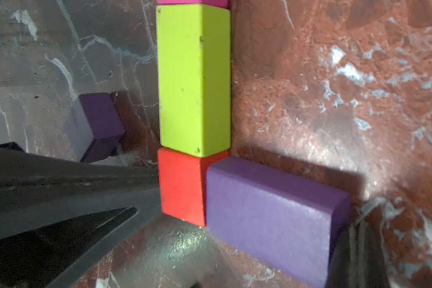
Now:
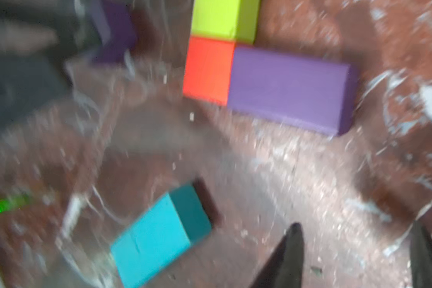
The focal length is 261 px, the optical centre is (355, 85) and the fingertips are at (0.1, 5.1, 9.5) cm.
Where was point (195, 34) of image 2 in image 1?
[164, 146]
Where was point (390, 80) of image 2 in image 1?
[385, 209]
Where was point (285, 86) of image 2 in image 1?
[259, 221]
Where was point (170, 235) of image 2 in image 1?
out of view
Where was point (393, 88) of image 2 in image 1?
[389, 220]
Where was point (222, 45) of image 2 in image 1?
[192, 162]
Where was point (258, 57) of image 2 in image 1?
[231, 182]
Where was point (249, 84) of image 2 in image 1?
[226, 213]
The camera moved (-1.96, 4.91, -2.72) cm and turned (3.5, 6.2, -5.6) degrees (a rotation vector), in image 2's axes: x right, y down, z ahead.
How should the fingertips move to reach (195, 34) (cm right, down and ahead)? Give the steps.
In image 1: (164, 146)
Lens distortion: small
Corrected for the turn = (164, 146) rotated by (-3.5, -6.2, 5.6) degrees = (107, 147)
Shift in y = 147 − 34 = 113 px
Pixels from centre = 147 − 85 = 62 px
Depth = (focal length × move down − pixels from centre × move ahead) / shift = (261 × 4.91 − 62 × (-2.72)) / 113 = (1281.51 − (-168.64)) / 113 = 1450.15 / 113 = 12.8 cm
Right of the camera ≈ -7.9 cm
Down from the camera ≈ -2.3 cm
From the fingertips = (right, down, depth) − fingertips = (-7.9, -2.3, 12.8) − (0.1, 5.1, 9.5) = (-8.0, -7.4, 3.3) cm
If I closed now, would that point be between the fingertips? no
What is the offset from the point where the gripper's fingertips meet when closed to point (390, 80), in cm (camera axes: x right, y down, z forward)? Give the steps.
In image 1: (385, 209)
Lens distortion: small
Corrected for the turn = (385, 209) rotated by (-3.5, -6.2, 5.6) degrees = (344, 230)
Shift in y = 230 − 80 = 150 px
Pixels from centre = 230 − 85 = 145 px
Depth = (focal length × move down − pixels from centre × move ahead) / shift = (261 × 4.91 − 145 × (-2.72)) / 150 = (1281.51 − (-394.4)) / 150 = 1675.91 / 150 = 11.2 cm
Right of the camera = (x − centre x) × depth / focal length = (390 − 355) × 11.2 / 261 = 1.5 cm
Down from the camera = (y − centre y) × depth / focal length = (80 − 85) × 11.2 / 261 = -0.2 cm
From the fingertips = (right, down, depth) − fingertips = (1.5, -0.2, 11.2) − (0.1, 5.1, 9.5) = (1.4, -5.3, 1.7) cm
If I closed now, would that point be between the fingertips? no
